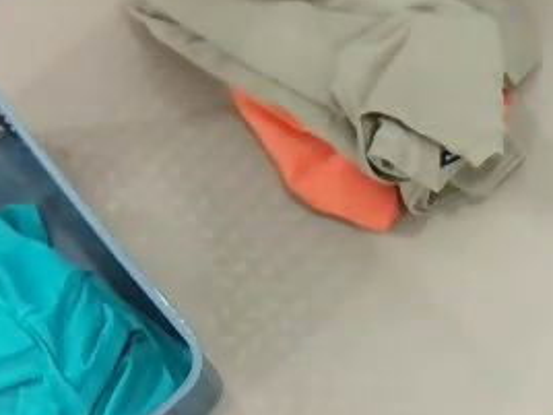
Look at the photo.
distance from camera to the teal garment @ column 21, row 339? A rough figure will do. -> About 19 in
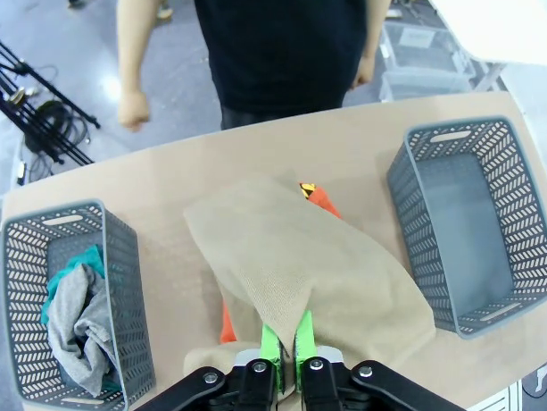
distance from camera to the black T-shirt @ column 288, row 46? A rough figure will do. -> About 20 in
